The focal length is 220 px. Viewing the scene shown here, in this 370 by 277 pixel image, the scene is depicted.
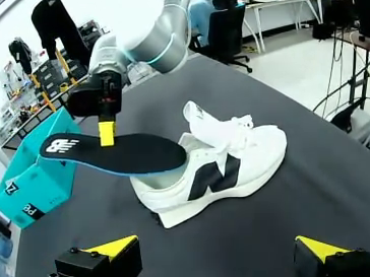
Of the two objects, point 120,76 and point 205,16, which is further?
point 205,16

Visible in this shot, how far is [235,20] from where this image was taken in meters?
2.020

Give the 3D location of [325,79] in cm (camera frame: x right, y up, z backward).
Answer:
(145.7, 67.7, -188.5)

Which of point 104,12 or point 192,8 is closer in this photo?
point 192,8

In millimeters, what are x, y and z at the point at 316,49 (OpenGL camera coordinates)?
(1847, 1376, -2516)

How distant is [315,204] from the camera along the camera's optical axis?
0.944 feet

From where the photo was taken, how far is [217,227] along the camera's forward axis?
1.092ft

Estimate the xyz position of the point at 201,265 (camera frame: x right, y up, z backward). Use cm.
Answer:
(2.1, -19.6, -29.0)

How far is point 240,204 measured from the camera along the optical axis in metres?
0.348

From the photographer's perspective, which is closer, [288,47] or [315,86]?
[315,86]

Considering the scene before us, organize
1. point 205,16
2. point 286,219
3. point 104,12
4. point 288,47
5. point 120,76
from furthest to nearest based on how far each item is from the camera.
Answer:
point 288,47
point 104,12
point 205,16
point 120,76
point 286,219

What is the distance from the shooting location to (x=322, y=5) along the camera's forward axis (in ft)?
9.240

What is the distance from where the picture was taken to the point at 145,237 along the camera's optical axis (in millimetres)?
370

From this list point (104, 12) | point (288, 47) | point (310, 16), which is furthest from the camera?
point (310, 16)

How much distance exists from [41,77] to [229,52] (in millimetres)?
2512

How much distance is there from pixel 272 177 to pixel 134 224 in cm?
28.6

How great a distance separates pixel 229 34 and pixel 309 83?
1.027 m

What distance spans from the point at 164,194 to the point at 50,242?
0.415 metres

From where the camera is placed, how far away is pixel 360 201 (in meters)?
0.251

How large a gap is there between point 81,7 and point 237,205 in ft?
10.991

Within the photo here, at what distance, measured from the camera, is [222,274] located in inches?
10.48

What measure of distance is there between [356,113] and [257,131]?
1001mm

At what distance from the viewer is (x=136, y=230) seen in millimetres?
390
